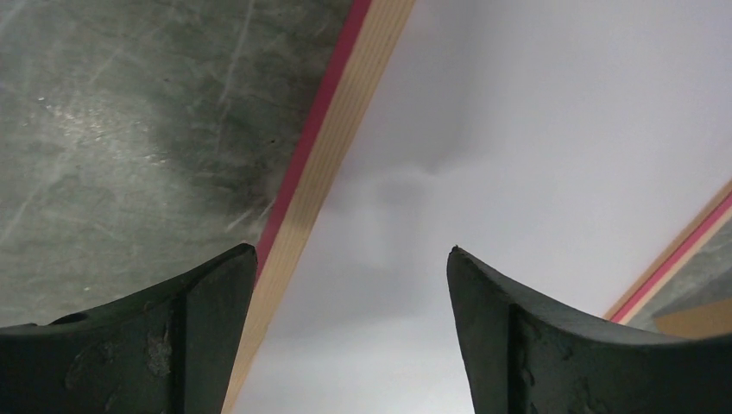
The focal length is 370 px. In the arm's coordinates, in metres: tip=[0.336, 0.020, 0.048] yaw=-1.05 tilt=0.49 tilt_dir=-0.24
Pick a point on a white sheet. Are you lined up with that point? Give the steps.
White sheet: pixel (518, 129)
Spot straight below the gripper: (324, 204)
Error right in the picture ≈ 0.105 m
Error up in the picture ≈ 0.027 m
Picture right, in the arm's axes = (cos(yaw), sin(yaw)) = (cos(-1.05), sin(-1.05)) = (0.498, -0.867)
Picture up, in the arm's axes = (-sin(yaw), cos(yaw)) = (0.867, 0.498)
Move = error right × picture right + error up × picture up = 0.105 × (0.498, -0.867) + 0.027 × (0.867, 0.498) = (0.076, -0.078) m
Target = tip + move = (0.336, 0.020) + (0.076, -0.078) = (0.412, -0.058) m
Length of the move = √(0.076² + (-0.078)²) = 0.109 m
Lined up (within 0.02 m)? 0.109 ≥ 0.02, so no
